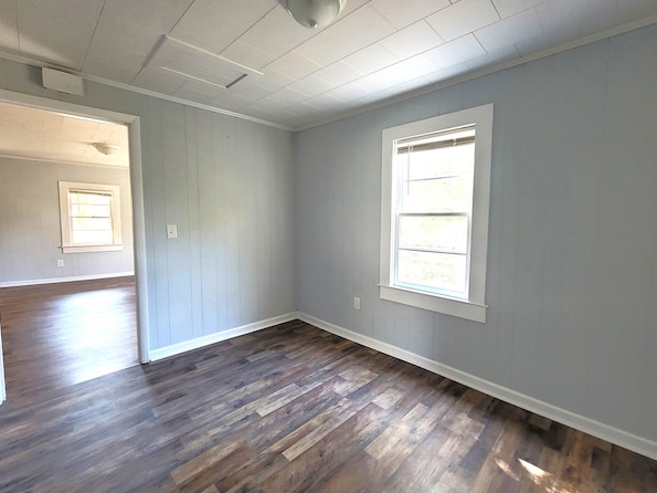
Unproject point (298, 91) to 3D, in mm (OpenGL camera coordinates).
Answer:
(-265, 1392, -2684)

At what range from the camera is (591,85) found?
1811 mm

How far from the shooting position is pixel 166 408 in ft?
7.18

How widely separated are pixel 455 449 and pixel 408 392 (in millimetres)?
593

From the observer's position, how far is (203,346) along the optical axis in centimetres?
321

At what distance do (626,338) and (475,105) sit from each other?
1831 millimetres

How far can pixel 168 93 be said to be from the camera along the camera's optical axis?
2762 millimetres

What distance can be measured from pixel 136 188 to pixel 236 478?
242 centimetres

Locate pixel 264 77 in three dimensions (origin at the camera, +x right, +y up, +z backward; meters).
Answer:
(-0.52, 1.37, -2.43)

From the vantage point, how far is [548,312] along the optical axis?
2.04 m

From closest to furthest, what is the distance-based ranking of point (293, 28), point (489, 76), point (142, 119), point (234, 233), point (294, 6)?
1. point (294, 6)
2. point (293, 28)
3. point (489, 76)
4. point (142, 119)
5. point (234, 233)

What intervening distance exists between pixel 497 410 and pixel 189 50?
3.26 m

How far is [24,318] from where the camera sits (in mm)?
4102

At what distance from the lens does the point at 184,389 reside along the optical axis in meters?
2.43

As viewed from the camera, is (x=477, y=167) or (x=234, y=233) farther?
(x=234, y=233)

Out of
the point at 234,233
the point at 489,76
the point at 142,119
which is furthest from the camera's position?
the point at 234,233

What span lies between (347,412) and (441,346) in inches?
39.9

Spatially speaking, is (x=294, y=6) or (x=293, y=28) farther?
(x=293, y=28)

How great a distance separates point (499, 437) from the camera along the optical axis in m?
1.87

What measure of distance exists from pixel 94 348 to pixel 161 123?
2421mm

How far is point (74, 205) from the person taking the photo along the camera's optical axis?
21.4ft

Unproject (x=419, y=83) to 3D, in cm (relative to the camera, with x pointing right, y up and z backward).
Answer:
(75, 135, -246)

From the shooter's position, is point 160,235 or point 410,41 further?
point 160,235
